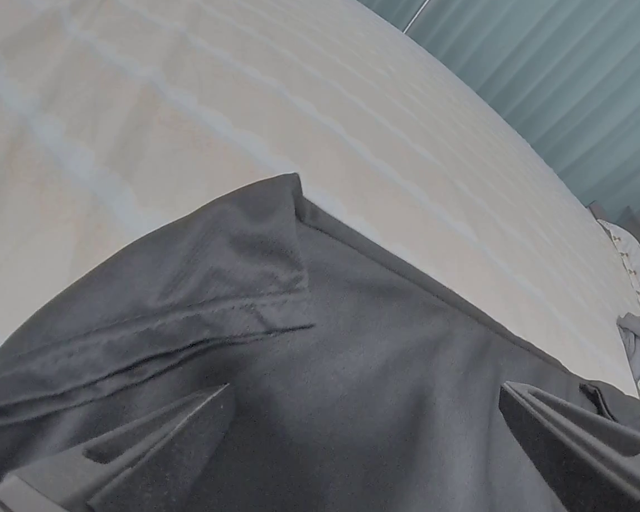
Q1. How far is pixel (533, 416) from where the picture was taken?
A1. 6.1 centimeters

Q2. How far apart are pixel (606, 233) and pixel (533, 416) in real space, point to point?
A2. 149.6 centimeters

Q3. Tell me how far into the scene pixel (606, 233) sits, measured from the camera.
A3. 91.7 centimeters

Q4. Does the camera see pixel (519, 332) from a shorter distance than pixel (194, 149)?
A4. No

